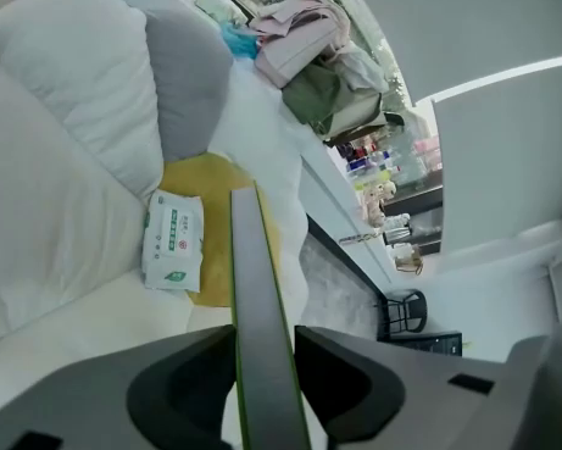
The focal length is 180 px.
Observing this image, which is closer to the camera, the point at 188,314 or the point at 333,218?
the point at 188,314

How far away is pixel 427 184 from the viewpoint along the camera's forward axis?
4.070ft

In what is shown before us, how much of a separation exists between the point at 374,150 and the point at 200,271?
0.978 metres

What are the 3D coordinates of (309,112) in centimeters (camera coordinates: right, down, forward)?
(8.7, -33.7, 51.1)

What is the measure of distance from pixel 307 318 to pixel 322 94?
1023 mm

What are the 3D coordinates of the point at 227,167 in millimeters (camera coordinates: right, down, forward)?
(-143, -157, 475)

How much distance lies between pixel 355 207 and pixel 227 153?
0.713m

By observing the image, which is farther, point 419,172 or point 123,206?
point 419,172

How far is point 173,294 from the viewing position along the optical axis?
0.289 m

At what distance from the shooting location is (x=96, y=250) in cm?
15.8

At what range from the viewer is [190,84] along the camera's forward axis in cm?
29.5

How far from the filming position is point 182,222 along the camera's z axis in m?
0.320

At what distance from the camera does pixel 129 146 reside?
22.7cm

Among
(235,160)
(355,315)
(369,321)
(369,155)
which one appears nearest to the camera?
(235,160)

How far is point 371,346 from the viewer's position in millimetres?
61

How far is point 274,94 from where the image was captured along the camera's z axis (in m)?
0.505

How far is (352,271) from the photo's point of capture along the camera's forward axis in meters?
1.710

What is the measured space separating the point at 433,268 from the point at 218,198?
224.1 centimetres

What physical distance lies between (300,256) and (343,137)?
0.670 m

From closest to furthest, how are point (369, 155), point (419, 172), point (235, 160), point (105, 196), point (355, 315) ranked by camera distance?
point (105, 196), point (235, 160), point (369, 155), point (419, 172), point (355, 315)

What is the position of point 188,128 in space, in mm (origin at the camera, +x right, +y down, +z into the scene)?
(-200, -217, 355)

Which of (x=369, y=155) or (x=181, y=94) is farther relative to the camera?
(x=369, y=155)

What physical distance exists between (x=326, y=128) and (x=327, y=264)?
97.6cm
